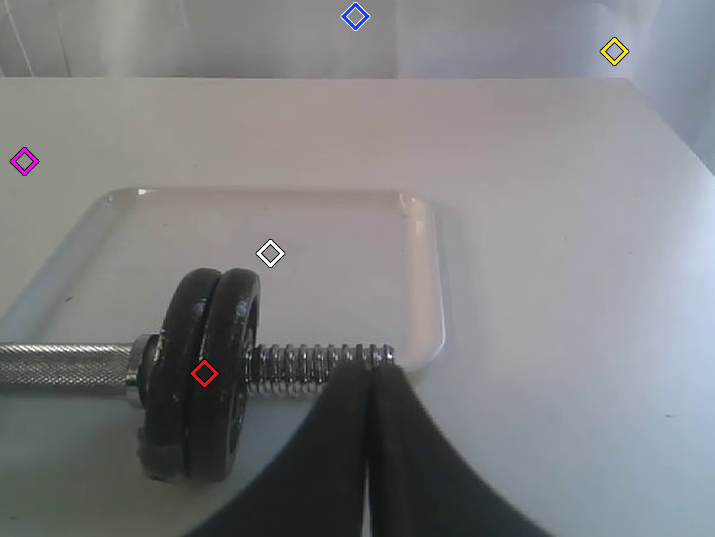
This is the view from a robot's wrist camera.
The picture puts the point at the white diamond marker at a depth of 38 centimetres.
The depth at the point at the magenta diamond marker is 51 centimetres.
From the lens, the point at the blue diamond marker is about 61 centimetres away.
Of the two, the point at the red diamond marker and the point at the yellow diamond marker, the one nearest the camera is the point at the red diamond marker.
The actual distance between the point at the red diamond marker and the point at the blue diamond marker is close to 50 centimetres.
